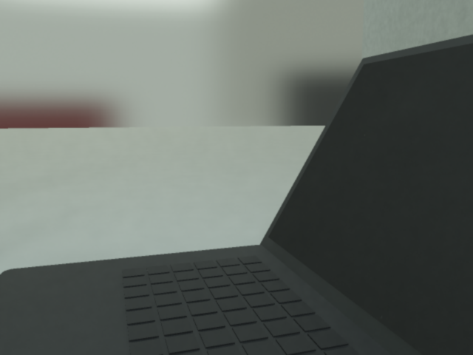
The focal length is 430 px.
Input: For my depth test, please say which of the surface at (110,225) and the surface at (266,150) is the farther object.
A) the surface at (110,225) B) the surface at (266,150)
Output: B
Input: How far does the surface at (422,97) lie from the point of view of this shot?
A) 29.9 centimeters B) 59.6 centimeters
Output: A
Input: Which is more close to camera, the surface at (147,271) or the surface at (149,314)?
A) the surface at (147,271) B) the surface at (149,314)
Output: B
